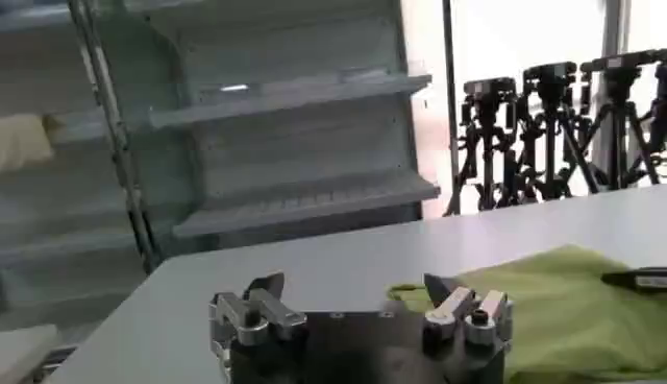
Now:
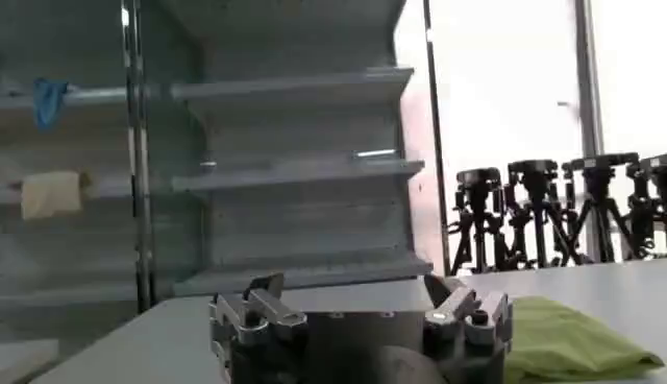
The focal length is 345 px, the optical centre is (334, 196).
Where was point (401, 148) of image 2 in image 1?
[403, 59]
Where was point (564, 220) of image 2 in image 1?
[576, 128]
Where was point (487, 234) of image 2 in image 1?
[496, 151]
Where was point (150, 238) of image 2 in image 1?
[137, 184]
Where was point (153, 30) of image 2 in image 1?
out of view
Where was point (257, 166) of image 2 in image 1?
[242, 88]
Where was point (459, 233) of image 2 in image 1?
[465, 149]
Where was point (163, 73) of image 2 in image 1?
out of view
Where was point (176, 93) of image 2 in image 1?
[131, 5]
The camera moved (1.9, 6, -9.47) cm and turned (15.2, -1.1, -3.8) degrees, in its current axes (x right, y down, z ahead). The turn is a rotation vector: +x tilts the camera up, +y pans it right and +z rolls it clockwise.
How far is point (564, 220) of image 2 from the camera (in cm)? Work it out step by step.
In image 1: (576, 128)
Lens distortion: small
With the camera's turn undone = (576, 128) rotated by (-15.2, 1.1, 3.8) degrees = (584, 236)
Disparity in x = 584 - 564 = 20 px
Pixels from centre = 584 - 334 = 250 px
Depth = (focal length × move right - pixels from centre × move ahead) / disparity = (345 × 1.9 - 250 × (-9.47)) / 20 = (655.5 - (-2367.5)) / 20 = 3023 / 20 = 151.2 cm
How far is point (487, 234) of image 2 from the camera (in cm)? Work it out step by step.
In image 1: (496, 151)
Lens distortion: small
With the camera's turn undone = (496, 151) rotated by (-15.2, 1.1, 3.8) degrees = (505, 254)
Disparity in y = 254 - 234 = 20 px
Pixels from centre = 254 - 196 = 58 px
Depth = (focal length × move down - pixels from centre × move ahead) / disparity = (345 × 6 - 58 × (-9.47)) / 20 = (2070 - (-549.26)) / 20 = 2619.26 / 20 = 131.0 cm
